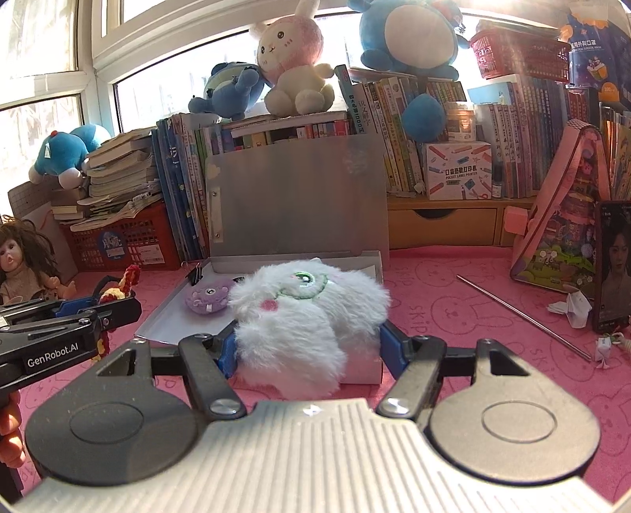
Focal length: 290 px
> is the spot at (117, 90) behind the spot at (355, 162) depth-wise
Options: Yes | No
Yes
